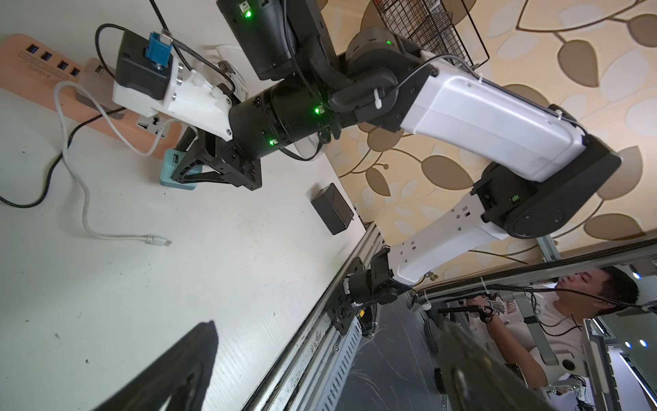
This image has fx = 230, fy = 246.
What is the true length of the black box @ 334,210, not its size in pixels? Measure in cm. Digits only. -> 10.5
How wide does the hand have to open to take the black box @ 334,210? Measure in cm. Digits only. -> 7.5
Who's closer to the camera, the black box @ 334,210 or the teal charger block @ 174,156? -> teal charger block
